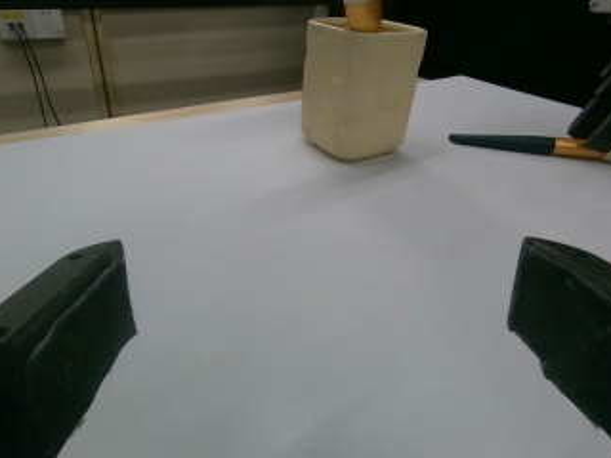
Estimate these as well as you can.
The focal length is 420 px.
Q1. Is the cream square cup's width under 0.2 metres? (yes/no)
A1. Yes

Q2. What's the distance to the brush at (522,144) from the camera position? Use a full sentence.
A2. The image puts the brush at (522,144) at a depth of 0.411 metres.

